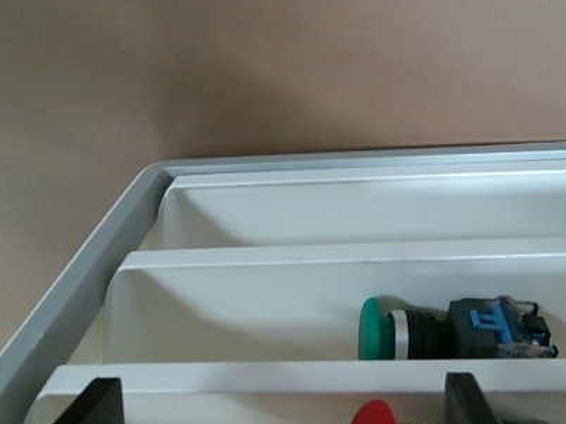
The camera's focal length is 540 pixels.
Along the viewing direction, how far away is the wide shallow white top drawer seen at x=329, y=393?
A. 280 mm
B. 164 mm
B. 164 mm
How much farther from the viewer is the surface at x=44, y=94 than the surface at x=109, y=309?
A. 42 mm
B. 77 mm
B. 77 mm
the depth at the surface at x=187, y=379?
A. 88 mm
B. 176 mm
B. 176 mm
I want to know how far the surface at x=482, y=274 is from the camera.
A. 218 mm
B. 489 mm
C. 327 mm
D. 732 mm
A. 218 mm
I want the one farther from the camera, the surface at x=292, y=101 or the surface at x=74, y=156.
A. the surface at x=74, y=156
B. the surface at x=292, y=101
A. the surface at x=74, y=156
